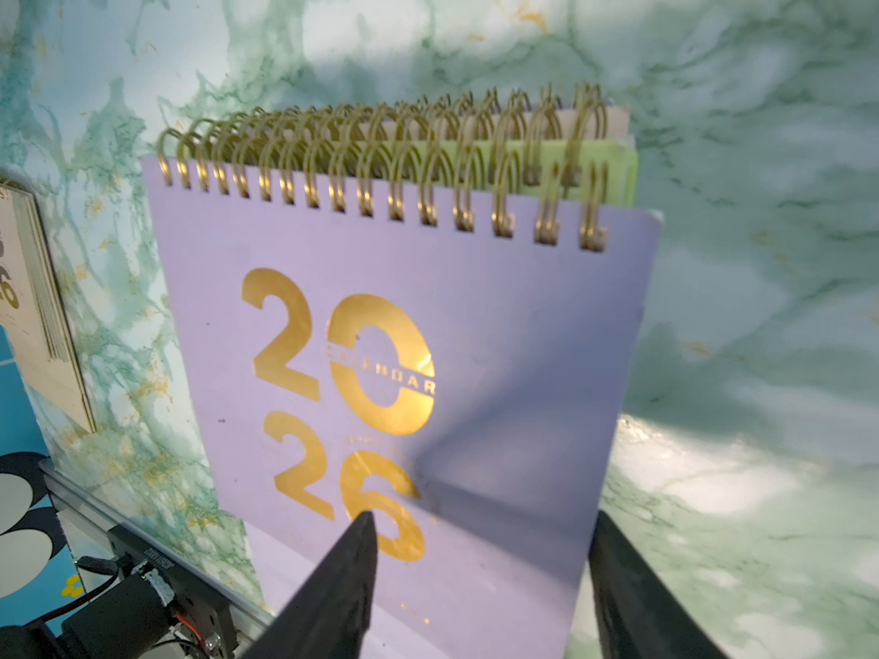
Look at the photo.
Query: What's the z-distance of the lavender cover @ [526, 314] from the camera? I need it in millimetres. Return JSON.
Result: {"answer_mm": 74}
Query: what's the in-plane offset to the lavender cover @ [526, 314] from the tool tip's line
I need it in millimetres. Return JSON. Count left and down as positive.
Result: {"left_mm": -10, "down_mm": -56}
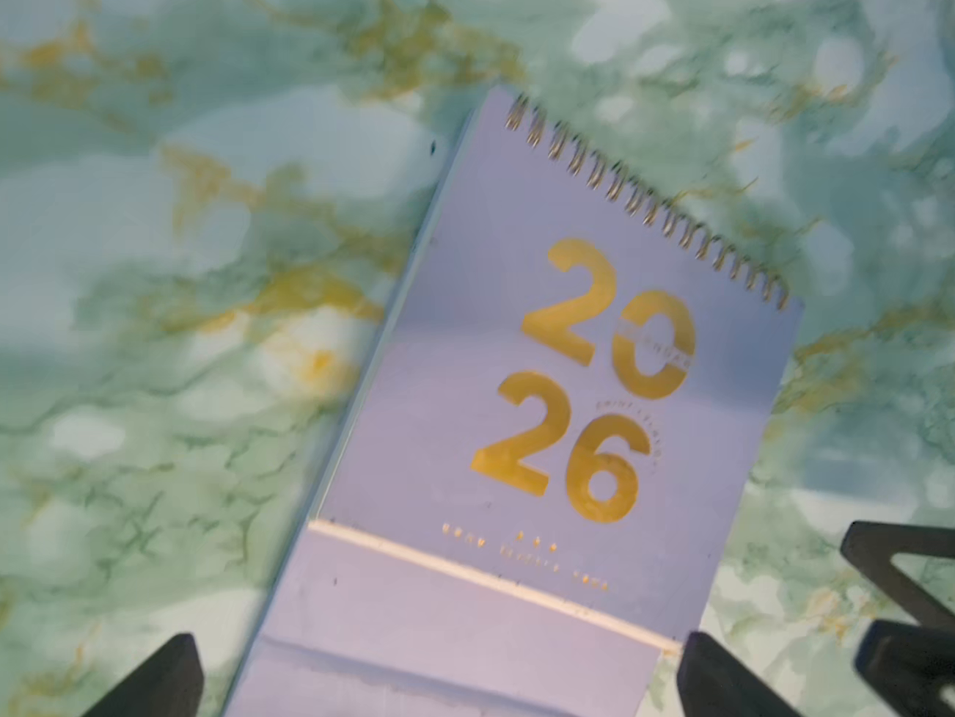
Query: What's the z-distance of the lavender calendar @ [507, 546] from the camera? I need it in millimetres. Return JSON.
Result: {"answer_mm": 177}
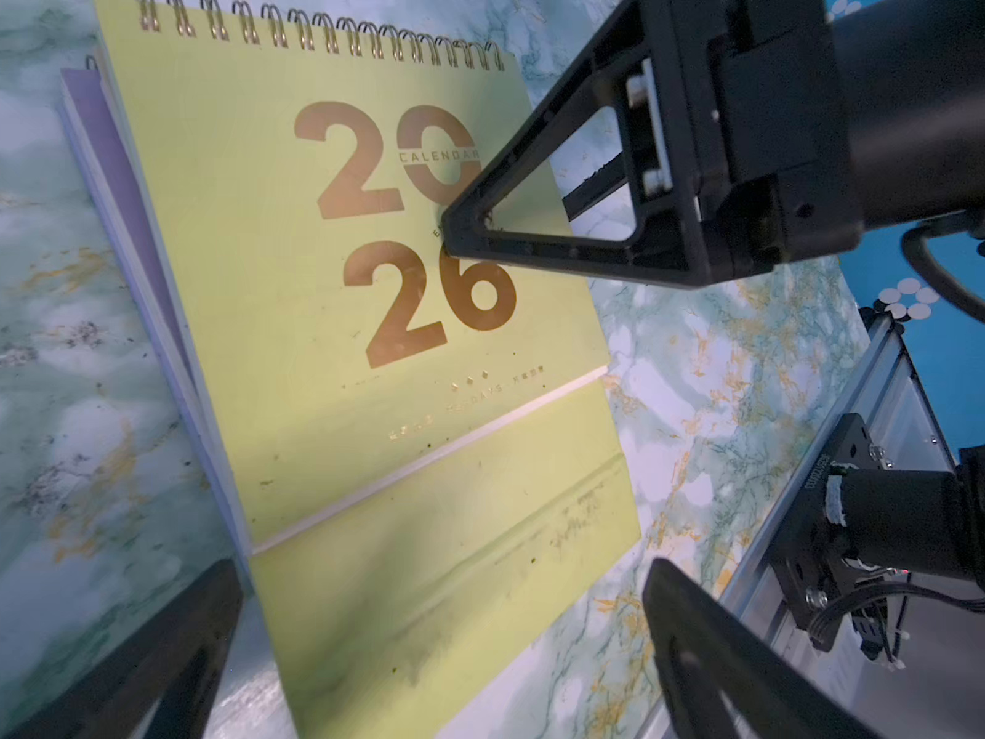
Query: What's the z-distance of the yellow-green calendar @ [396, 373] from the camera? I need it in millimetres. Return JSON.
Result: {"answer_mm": 131}
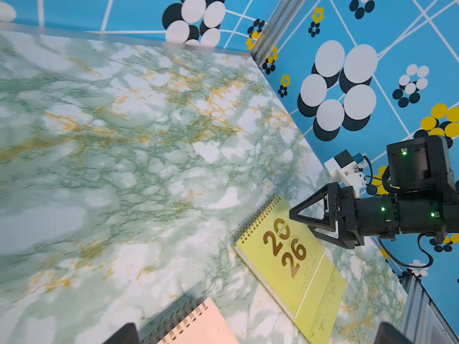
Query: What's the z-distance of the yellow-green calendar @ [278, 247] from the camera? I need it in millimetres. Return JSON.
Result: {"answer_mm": 399}
